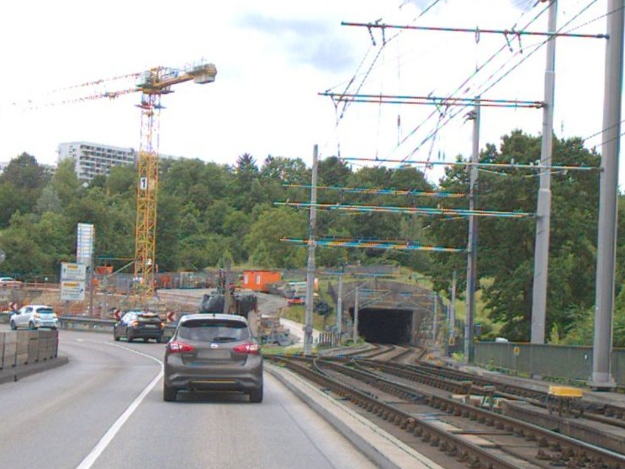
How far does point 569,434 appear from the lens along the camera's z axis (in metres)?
19.2

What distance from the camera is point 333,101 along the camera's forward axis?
43289 millimetres

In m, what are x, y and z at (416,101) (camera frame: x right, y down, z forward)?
(3.32, -4.04, 43.97)

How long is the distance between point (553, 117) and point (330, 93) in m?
7.13

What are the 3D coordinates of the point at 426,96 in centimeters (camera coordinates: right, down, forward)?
(359, -411, 4326)

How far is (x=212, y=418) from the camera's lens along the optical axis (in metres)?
19.8

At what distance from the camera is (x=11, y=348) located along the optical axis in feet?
101

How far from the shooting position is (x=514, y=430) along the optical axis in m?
19.4

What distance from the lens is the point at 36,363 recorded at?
3594 cm

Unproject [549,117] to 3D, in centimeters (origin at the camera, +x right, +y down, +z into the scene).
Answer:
(750, -352, 4375)

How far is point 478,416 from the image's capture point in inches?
875

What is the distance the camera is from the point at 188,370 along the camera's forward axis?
899 inches

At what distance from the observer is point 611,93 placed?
32439mm
